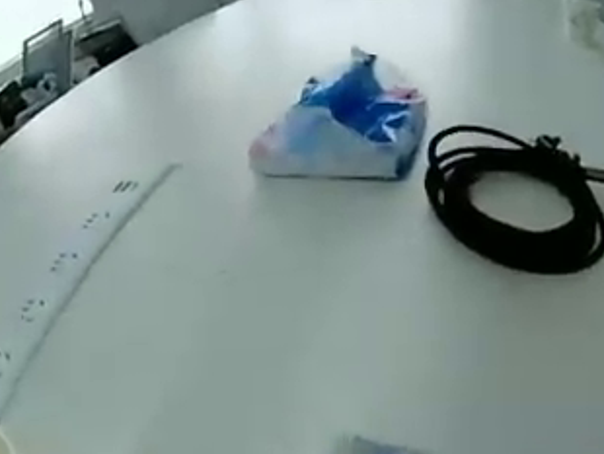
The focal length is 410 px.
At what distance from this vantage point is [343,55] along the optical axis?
471 mm

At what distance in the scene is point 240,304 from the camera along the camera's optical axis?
206mm

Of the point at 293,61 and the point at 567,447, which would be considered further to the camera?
the point at 293,61

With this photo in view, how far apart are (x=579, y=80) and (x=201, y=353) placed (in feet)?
1.389

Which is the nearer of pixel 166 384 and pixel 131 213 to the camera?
pixel 166 384

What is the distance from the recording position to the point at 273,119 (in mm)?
362

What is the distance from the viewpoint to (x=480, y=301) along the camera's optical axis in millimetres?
171

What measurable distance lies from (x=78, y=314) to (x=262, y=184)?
0.150 metres

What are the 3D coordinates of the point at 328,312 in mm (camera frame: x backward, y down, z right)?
(-188, 39, 12)

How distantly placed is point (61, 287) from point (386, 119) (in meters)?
0.259

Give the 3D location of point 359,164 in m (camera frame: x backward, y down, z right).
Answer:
(-0.253, -0.039, 0.034)

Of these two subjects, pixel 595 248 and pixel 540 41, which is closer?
pixel 595 248

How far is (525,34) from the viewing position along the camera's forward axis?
19.13 inches

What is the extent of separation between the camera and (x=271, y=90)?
42.3 centimetres

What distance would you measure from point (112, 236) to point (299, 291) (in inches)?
6.87

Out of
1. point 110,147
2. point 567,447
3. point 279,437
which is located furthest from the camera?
point 110,147

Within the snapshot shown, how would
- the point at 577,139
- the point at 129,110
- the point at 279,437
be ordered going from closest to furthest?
the point at 279,437 < the point at 577,139 < the point at 129,110

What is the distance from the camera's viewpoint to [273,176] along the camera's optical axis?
0.937 ft

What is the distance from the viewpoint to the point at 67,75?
1885 millimetres

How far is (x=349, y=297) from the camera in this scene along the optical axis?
191 millimetres

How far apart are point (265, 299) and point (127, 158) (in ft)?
0.913

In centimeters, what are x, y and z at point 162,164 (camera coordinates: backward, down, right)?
(-35.7, -6.0, -12.6)

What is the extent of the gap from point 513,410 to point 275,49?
0.549m
